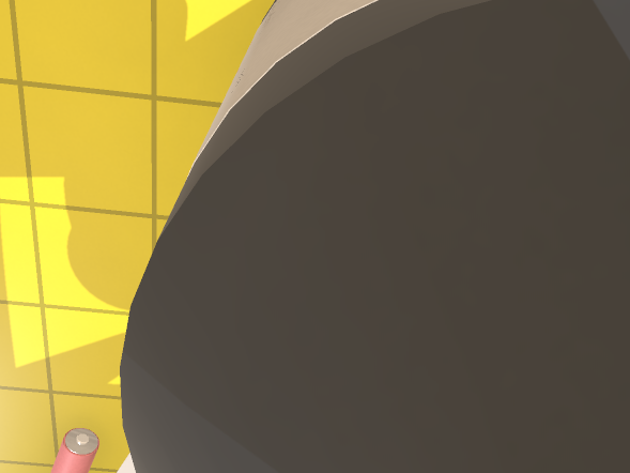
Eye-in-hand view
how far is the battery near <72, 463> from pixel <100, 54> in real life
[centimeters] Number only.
11.7

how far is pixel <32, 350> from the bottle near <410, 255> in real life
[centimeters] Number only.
17.2

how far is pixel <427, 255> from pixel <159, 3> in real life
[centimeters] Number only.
12.3

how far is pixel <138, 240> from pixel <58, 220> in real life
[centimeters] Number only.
2.0

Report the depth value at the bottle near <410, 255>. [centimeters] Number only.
3.0

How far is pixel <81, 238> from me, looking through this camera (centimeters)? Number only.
16.0

